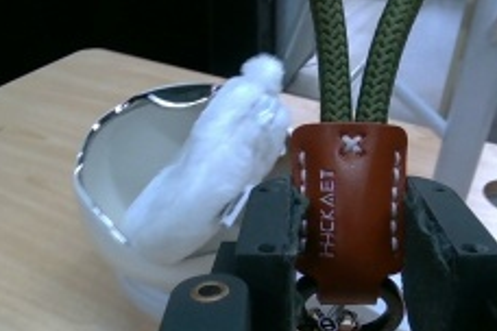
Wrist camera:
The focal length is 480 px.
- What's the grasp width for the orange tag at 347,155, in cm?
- 1.9 cm, roughly.
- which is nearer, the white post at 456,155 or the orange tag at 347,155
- The orange tag is in front.
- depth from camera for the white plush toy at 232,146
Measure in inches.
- Roughly 8.9 in from the viewpoint.
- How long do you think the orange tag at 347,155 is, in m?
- around 0.036 m
